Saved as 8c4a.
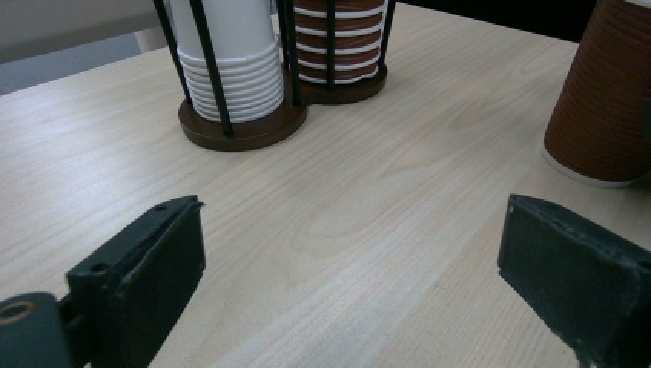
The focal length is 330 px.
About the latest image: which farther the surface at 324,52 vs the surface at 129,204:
surface at 324,52
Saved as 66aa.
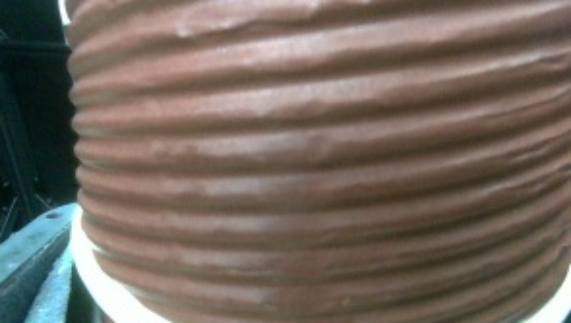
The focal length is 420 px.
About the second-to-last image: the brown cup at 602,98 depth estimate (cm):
19.1
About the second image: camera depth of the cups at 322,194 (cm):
4.2
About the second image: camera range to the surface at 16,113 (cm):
125.0
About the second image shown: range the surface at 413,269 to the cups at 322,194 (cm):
1.3
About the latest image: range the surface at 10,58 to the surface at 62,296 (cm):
139.3
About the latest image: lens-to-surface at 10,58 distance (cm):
119.0
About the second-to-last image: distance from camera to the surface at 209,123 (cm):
25.9
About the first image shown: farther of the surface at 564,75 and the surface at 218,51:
surface at 564,75
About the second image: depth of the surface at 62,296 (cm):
6.5
